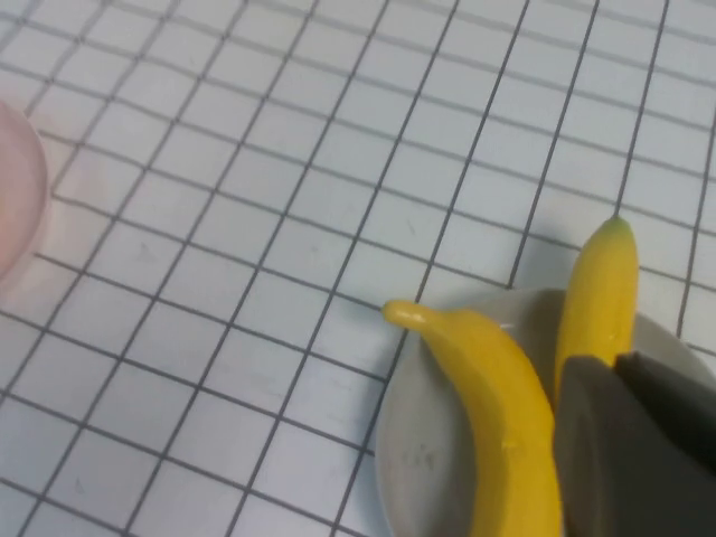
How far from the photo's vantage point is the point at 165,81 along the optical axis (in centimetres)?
49.5

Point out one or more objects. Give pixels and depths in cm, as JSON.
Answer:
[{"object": "grey plate", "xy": [420, 449], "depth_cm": 35.9}, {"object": "bananas", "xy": [492, 392], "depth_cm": 33.2}]

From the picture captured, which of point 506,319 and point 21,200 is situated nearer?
point 506,319

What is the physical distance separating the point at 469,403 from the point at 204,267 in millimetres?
182

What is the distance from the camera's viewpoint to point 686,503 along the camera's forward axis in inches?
2.97

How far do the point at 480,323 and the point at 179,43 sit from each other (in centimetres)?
32.3

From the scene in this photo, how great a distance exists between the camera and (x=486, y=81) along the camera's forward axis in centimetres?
49.4

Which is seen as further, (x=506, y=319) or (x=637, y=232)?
(x=637, y=232)

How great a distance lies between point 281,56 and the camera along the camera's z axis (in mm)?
507

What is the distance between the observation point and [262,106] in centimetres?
48.4

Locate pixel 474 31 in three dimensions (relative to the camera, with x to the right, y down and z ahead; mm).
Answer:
(90, -191, 518)

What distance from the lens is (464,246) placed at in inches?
16.73

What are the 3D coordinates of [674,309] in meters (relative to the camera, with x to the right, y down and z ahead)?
(0.187, 0.015, 0.402)

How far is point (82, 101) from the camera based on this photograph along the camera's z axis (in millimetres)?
487

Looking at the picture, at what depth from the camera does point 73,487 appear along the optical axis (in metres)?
0.354

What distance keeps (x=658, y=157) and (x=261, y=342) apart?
291mm

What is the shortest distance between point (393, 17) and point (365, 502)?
1.196 ft

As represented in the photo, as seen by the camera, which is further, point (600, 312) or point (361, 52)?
point (361, 52)
